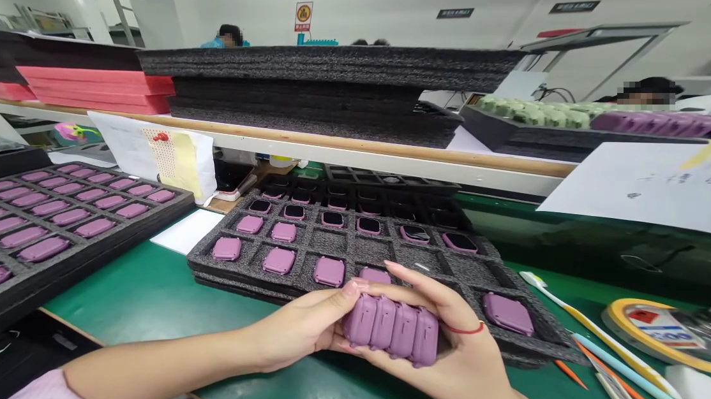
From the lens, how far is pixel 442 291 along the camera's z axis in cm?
17.3

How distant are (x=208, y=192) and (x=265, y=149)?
7.38 inches

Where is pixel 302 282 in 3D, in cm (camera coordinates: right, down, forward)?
(-6.1, 13.3, 23.6)

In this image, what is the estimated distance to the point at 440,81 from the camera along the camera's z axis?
24.5 centimetres

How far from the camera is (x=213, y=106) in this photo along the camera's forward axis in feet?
0.90

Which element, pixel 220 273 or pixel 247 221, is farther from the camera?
pixel 247 221

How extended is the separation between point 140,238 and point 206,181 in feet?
0.62

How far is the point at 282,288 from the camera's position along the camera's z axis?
0.770 feet

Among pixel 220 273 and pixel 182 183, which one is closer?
pixel 220 273

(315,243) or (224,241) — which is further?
(315,243)

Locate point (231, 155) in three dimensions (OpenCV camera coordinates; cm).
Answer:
(-38.6, -19.3, 58.3)

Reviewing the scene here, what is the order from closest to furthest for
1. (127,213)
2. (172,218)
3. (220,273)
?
(220,273)
(127,213)
(172,218)

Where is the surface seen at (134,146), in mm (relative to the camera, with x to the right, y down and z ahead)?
(-443, -155, 302)

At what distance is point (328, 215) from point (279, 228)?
104mm

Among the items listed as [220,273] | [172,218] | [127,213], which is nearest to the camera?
[220,273]

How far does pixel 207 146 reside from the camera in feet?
0.97

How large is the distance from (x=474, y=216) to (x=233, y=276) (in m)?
0.92

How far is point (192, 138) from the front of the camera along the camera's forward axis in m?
0.29

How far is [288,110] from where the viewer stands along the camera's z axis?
0.28m

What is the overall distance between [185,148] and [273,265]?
319 millimetres

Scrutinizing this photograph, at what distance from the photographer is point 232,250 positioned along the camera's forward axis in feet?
0.80

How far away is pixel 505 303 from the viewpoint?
316mm

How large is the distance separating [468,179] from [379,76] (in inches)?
7.73
